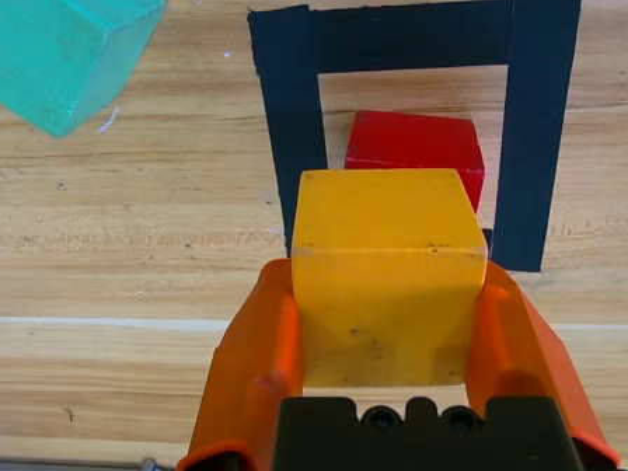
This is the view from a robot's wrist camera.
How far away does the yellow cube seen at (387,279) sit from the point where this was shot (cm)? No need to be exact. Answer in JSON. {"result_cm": 12}
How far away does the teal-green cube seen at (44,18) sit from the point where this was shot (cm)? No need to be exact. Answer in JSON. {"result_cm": 15}
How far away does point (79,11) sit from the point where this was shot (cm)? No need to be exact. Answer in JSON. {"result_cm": 15}
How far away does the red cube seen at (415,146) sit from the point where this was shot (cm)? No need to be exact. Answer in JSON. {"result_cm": 17}
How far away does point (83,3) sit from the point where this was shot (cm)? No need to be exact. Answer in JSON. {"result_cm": 15}
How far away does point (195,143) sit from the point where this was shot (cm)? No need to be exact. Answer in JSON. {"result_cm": 21}
